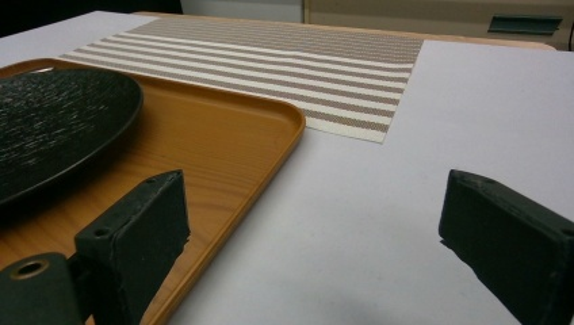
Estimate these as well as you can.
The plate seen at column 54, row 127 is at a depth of 0.234 metres.
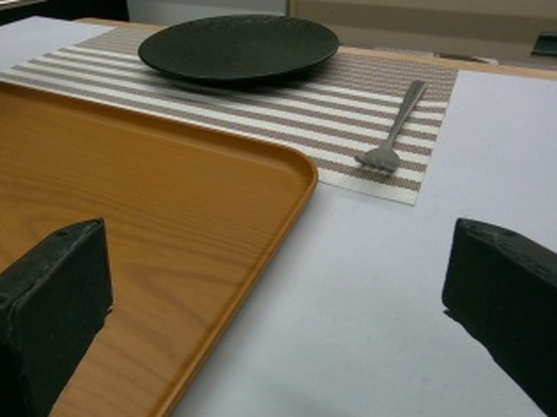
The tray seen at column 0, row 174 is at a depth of 0.241 metres.
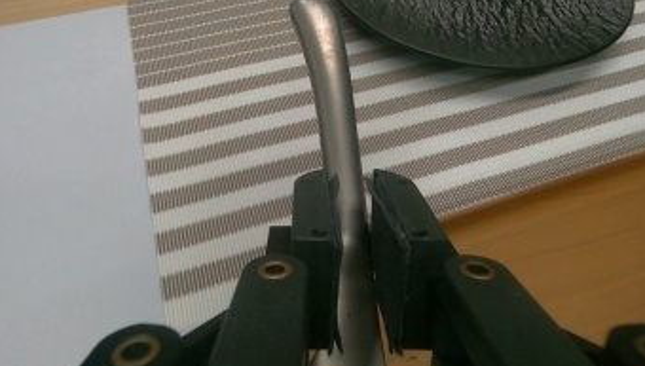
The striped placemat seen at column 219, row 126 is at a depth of 0.230 metres.
